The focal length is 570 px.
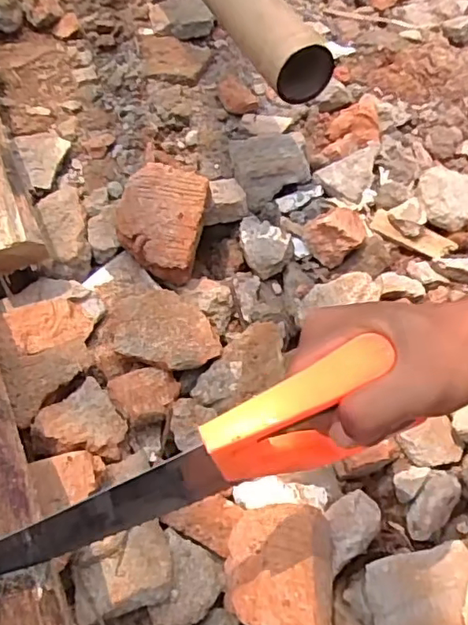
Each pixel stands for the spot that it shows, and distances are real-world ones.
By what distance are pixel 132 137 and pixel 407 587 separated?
510mm

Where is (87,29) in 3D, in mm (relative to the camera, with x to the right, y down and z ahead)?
(-192, -367, 733)

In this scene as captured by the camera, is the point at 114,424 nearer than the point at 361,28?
Yes

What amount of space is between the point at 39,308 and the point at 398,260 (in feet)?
1.233

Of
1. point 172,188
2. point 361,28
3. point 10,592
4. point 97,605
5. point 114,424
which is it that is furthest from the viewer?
point 361,28

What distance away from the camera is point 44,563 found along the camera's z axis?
32.5 centimetres

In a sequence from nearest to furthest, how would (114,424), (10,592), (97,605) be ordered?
(10,592) → (97,605) → (114,424)

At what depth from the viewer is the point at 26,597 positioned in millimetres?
309

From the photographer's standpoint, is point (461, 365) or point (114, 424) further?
point (114, 424)

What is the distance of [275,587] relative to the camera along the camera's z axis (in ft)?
1.350

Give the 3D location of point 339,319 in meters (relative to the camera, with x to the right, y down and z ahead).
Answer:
(0.052, 0.004, 0.290)

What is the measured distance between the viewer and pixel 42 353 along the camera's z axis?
19.14 inches

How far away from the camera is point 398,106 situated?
2.364 ft

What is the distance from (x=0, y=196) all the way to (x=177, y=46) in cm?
34.9

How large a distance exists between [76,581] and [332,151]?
50.3 cm

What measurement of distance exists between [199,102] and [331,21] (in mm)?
282

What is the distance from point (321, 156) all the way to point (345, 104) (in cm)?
10.5

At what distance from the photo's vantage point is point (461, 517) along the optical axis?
1.680ft

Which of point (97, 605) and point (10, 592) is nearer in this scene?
point (10, 592)

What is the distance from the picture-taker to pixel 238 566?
44.5cm

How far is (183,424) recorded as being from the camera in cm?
49.5

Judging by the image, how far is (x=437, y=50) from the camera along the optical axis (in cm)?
78.8

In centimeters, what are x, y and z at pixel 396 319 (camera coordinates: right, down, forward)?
(7.7, 0.4, 28.2)
